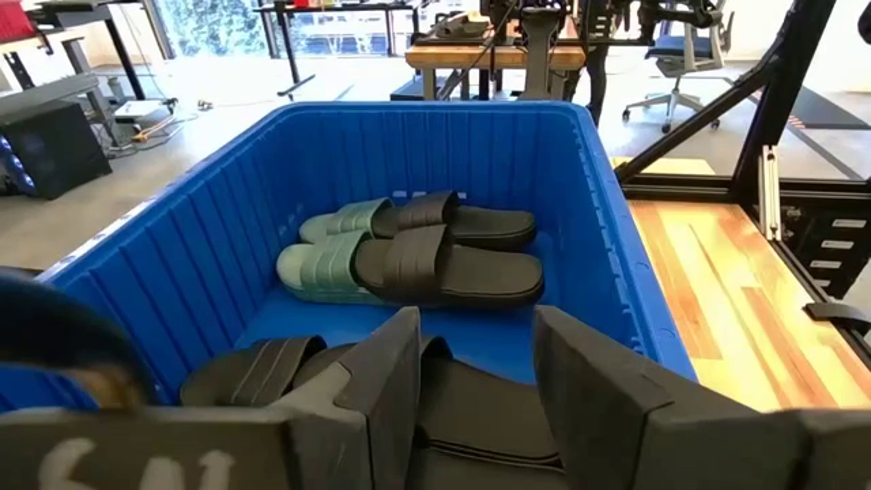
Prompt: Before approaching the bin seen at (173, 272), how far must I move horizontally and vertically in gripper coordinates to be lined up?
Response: You'd move 27.4 cm left and 11.5 cm down.

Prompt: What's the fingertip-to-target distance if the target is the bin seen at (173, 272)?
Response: That's about 42.5 cm.

